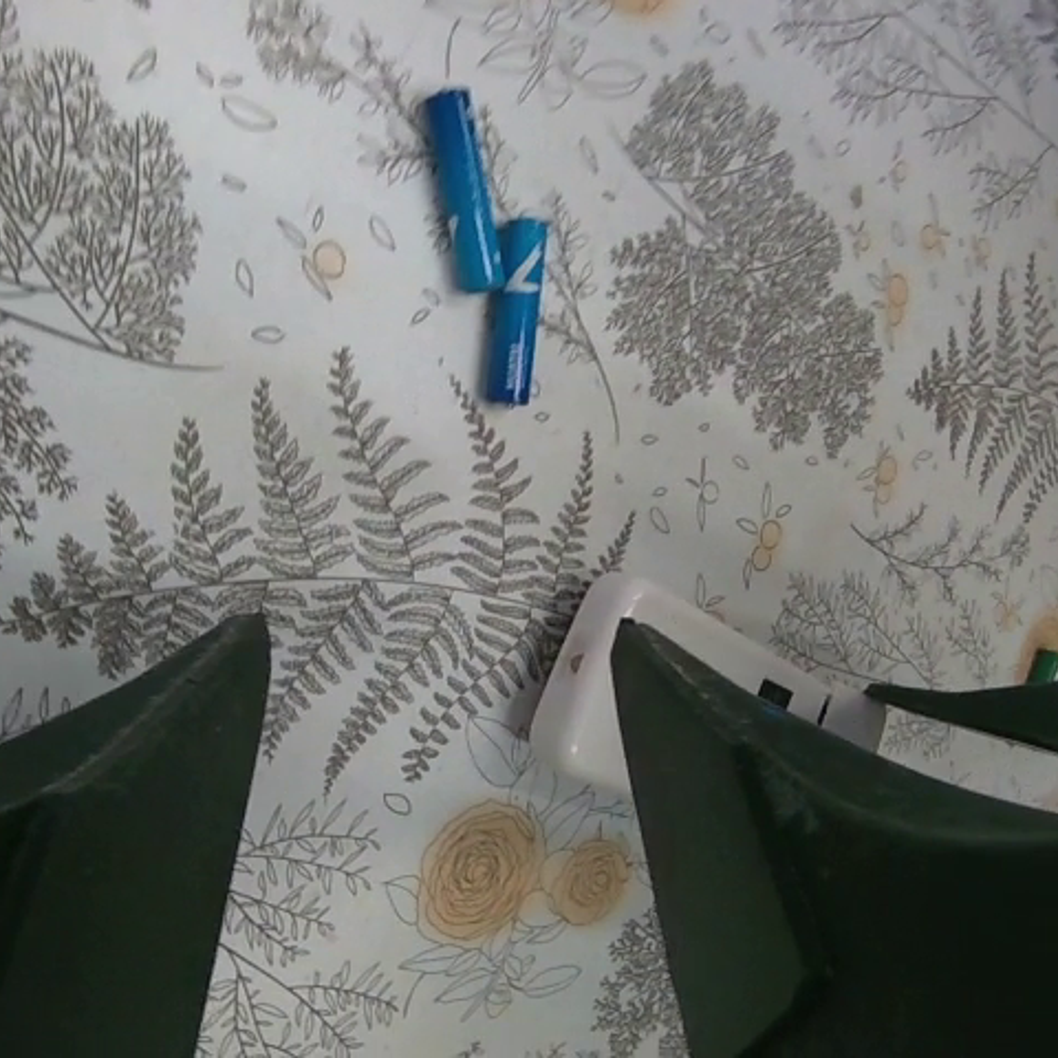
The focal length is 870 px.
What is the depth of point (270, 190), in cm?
17.6
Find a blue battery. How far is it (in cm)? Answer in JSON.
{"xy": [448, 109], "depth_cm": 18.6}
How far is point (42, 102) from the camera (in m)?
0.15
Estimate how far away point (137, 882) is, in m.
0.09
